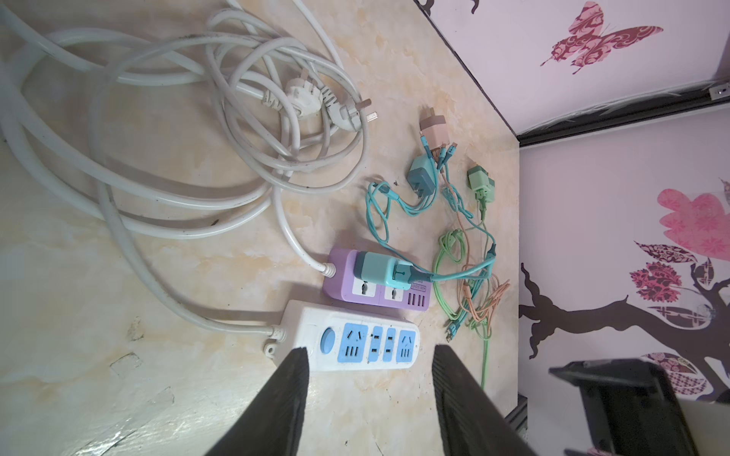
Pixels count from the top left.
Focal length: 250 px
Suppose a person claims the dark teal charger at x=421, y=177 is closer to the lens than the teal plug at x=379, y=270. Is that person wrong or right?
wrong

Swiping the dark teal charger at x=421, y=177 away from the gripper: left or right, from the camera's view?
right

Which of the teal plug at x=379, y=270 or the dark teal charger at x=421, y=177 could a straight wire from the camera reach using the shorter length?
the teal plug

